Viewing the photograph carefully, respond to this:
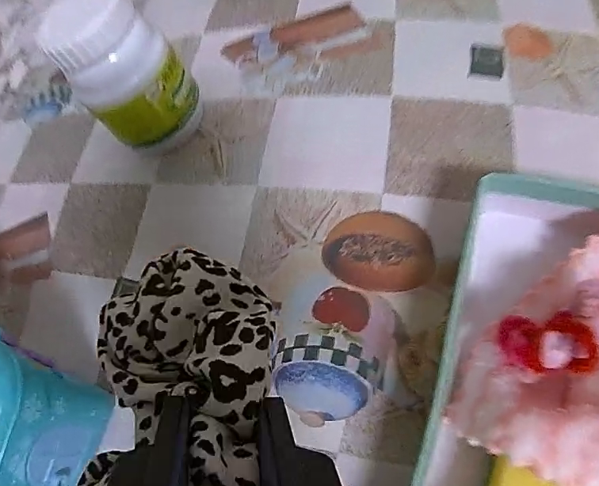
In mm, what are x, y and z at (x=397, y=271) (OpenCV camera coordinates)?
(45, 13, 221)

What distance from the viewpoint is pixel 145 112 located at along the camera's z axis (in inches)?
9.56

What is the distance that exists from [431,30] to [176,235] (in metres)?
0.195

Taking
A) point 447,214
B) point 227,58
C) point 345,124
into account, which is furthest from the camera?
point 227,58

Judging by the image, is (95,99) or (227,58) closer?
(95,99)

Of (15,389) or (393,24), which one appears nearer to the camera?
(15,389)

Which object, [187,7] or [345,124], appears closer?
[345,124]

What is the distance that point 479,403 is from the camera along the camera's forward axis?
167 millimetres

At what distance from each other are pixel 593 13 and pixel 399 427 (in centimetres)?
27.6

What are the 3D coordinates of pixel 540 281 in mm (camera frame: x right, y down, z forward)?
(107, 15, 196)

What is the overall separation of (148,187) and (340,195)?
114 millimetres

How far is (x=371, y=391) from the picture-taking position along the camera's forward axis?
203mm

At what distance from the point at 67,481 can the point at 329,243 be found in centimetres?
17.2

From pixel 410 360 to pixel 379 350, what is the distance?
14 millimetres

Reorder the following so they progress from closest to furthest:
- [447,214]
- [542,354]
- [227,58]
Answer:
[542,354], [447,214], [227,58]

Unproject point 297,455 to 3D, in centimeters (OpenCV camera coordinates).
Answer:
(0.1, 4.3, 9.1)

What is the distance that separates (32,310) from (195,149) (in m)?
0.141

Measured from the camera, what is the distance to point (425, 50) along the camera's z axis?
26.5 cm

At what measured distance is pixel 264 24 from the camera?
306 millimetres

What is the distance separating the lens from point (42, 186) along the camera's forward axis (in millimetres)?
303

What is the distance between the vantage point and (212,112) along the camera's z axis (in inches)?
11.28

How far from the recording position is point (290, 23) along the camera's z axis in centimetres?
30.1

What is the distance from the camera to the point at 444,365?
17.1 centimetres
